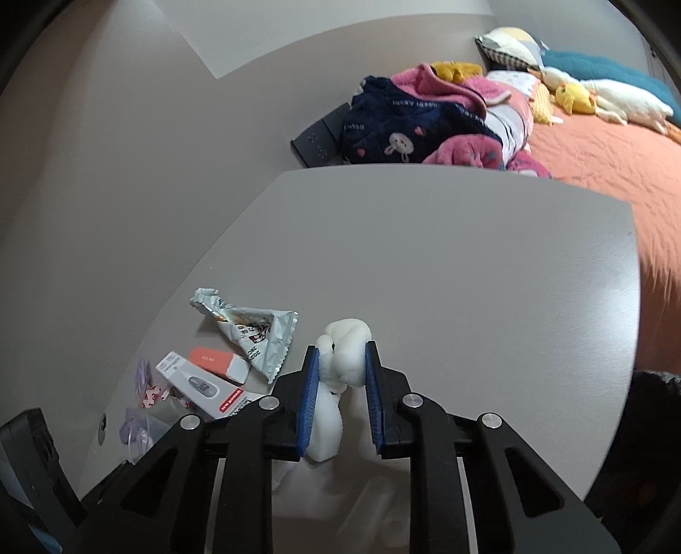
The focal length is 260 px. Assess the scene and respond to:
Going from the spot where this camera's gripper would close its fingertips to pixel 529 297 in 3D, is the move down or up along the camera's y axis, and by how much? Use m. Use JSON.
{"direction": "up", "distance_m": 0.030}

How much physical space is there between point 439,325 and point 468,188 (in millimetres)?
129

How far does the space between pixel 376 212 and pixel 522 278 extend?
0.142 m

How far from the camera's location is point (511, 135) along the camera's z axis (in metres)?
0.416

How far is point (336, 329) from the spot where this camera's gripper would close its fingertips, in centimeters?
1.6

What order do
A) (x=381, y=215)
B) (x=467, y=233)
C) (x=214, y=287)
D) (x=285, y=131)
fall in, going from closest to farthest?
(x=467, y=233) < (x=381, y=215) < (x=214, y=287) < (x=285, y=131)

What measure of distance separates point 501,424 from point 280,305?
0.187 m

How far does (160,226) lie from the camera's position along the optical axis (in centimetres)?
32.0

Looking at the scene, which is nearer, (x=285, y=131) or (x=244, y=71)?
(x=244, y=71)

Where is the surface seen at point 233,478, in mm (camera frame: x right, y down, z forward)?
(-25, 45, 45)

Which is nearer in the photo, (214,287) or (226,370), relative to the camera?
(226,370)

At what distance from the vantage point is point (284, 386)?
91mm

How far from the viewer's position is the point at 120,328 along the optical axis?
0.308 meters

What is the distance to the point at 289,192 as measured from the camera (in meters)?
0.358

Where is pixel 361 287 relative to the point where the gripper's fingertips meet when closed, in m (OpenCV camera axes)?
(0.013, -0.036, 0.057)

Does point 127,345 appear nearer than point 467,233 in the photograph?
No

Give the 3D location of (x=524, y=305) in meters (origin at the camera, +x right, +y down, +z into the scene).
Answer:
(0.102, 0.010, 0.121)

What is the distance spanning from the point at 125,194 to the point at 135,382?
263 millimetres

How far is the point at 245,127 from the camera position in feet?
1.175

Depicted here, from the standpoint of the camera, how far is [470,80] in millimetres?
424

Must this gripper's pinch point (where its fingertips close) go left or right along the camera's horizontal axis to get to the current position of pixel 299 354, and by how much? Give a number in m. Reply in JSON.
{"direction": "left", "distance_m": 0.031}

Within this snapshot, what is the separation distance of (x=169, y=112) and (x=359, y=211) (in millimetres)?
334

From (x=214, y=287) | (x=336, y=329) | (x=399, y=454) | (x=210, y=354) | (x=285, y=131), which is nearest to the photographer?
(x=399, y=454)

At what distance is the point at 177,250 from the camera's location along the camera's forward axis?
35.2 centimetres

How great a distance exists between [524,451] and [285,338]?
0.488ft

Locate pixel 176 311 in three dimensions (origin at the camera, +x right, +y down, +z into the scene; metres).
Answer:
(-0.238, 0.035, 0.322)

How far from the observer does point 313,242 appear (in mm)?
250
